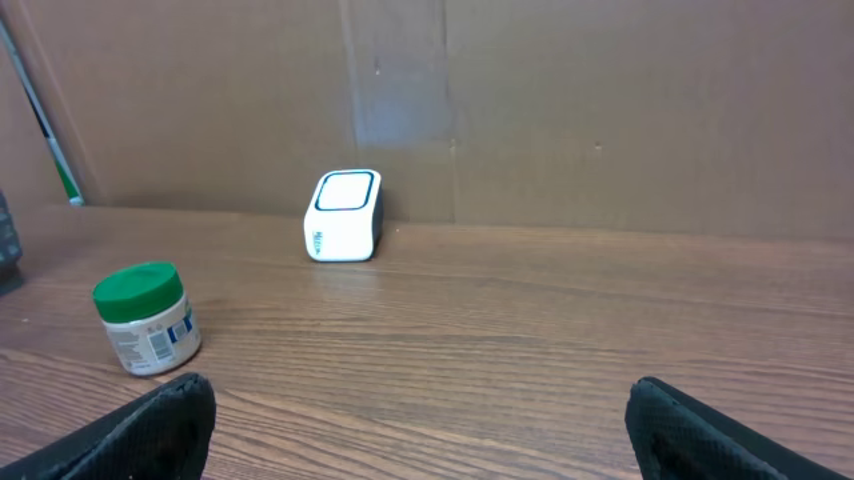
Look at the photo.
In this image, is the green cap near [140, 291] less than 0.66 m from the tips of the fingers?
yes
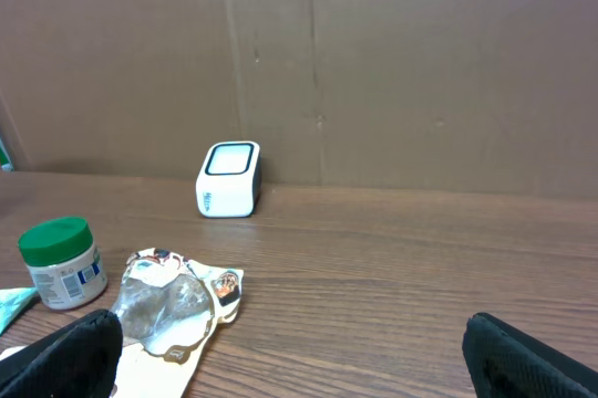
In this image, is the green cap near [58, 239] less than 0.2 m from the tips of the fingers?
no
